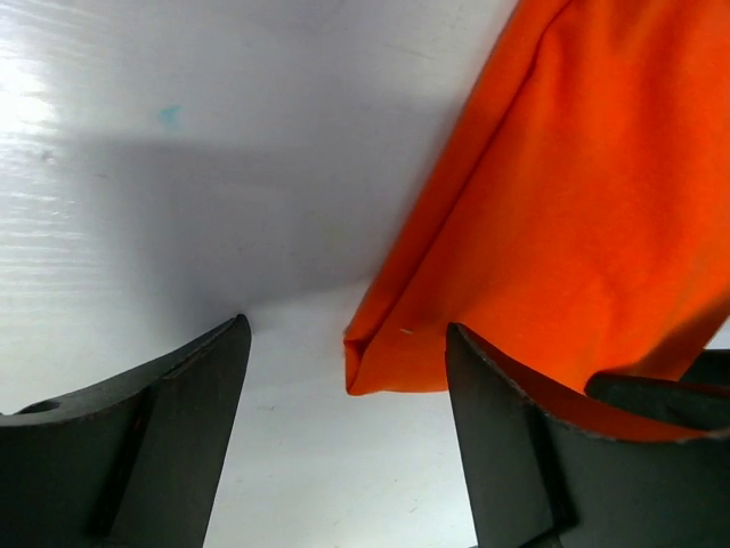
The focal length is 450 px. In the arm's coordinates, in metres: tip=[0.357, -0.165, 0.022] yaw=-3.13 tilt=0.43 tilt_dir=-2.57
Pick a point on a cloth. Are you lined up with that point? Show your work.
Cloth: at (566, 233)
Where the gripper would land: (334, 306)
Error right in the image ≈ 0.083 m
Error up in the image ≈ 0.021 m
Image right, in the arm's axes = (cos(yaw), sin(yaw)) = (cos(-3.13), sin(-3.13)) = (-1.000, -0.012)
Image up, in the arm's axes = (-sin(yaw), cos(yaw)) = (0.012, -1.000)
Move = error right * image right + error up * image up = 0.083 * (-1.000, -0.012) + 0.021 * (0.012, -1.000) = (-0.083, -0.022) m
Target = tip + move = (0.357, -0.165) + (-0.083, -0.022) = (0.274, -0.187) m
Distance to move = sqrt((-0.083)^2 + (-0.022)^2) = 0.086 m
Lined up (within 0.02 m)? 0.086 >= 0.02, so no
